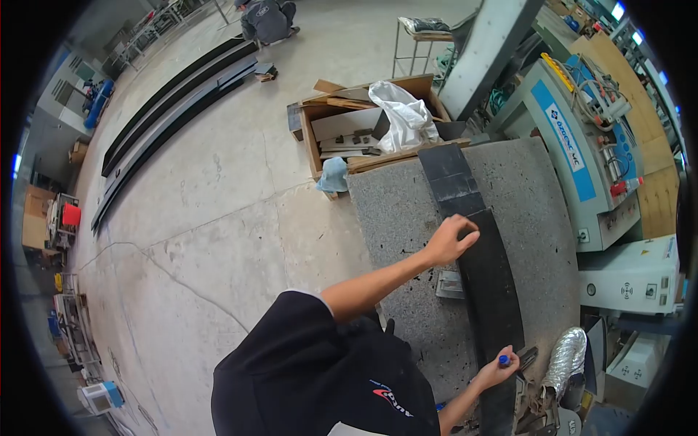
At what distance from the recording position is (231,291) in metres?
1.442

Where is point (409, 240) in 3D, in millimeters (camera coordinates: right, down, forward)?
(174, 57, 678)

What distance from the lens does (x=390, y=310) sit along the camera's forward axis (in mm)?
656

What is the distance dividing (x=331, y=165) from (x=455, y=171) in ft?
1.898

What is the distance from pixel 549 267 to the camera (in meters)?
0.622

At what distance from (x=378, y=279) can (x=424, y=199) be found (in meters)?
0.386

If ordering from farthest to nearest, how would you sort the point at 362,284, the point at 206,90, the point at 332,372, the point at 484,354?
the point at 206,90, the point at 484,354, the point at 362,284, the point at 332,372

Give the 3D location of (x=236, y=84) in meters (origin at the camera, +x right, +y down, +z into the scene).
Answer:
(-1.241, -1.464, 1.796)

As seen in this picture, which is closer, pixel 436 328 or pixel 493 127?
pixel 436 328

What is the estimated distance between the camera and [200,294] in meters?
1.469

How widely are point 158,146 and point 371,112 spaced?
285.8 centimetres

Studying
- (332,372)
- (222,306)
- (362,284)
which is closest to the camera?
(332,372)

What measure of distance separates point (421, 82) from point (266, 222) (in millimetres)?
1391

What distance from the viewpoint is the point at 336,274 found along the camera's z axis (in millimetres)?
1387

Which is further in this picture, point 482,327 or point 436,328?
point 436,328

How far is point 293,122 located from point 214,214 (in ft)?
3.165

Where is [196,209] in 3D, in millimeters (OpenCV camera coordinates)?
(-1354, -115, 1581)

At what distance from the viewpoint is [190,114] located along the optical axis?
1848 mm

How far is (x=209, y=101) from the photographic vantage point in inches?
71.35

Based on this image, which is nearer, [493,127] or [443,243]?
[443,243]

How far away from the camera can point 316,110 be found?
45.39 inches

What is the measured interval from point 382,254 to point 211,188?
64.90 inches

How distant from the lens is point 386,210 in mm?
702
